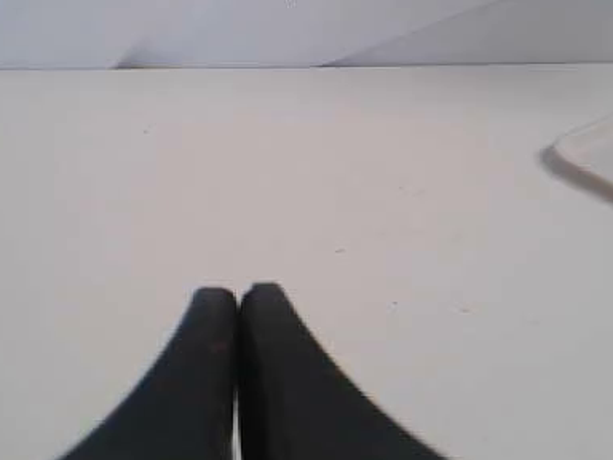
How much farther off is the spot at pixel [61, 230] than the spot at pixel [585, 398], in mm? Roughly is fine.
87 mm
I need the actual distance from the spot at pixel [58, 195] to the spot at pixel [495, 313], not the on-screen one. Measure in mm. Roughly is fine.
270 mm
For the spot at pixel [58, 195] and the spot at pixel [516, 452], whose distance to the camera is larger?
the spot at pixel [58, 195]
How much distance lies between the spot at pixel [516, 452] and the spot at pixel [61, 230], point to point, in mm? Roughly is fine.
272 mm
Can you measure the spot at pixel [163, 128] to the spot at pixel [585, 398], in mm? Roughly is fine.
333 mm
When you look at this picture and think about how far things are from the camera, which would you say is nearer, the spot at pixel [163, 128] or the spot at pixel [80, 387]?
the spot at pixel [80, 387]
Would the spot at pixel [495, 313] be more than 700 mm from the camera in this shot?
no
